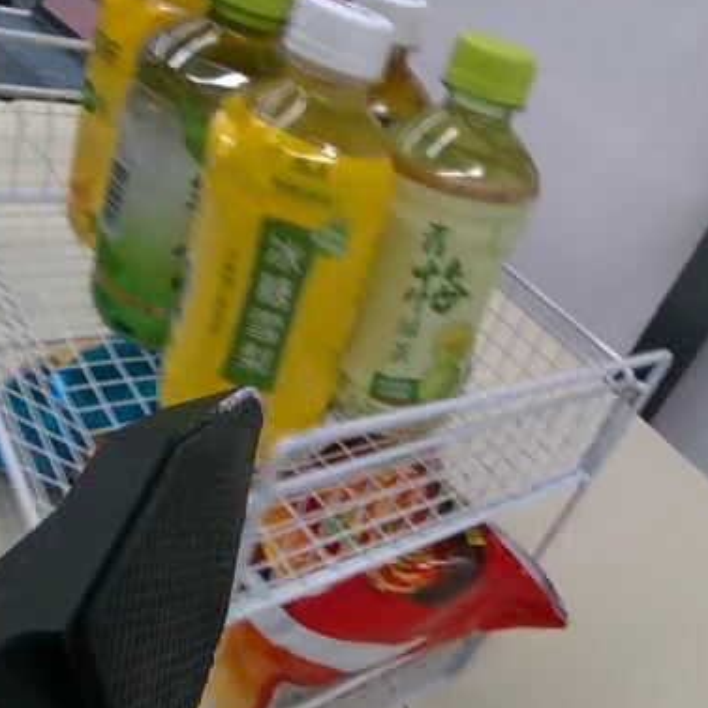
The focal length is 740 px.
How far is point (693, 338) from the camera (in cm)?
79.4
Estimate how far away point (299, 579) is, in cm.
23.5
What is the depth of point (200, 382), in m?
0.258
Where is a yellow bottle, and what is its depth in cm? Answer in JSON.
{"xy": [278, 263], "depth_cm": 23.1}
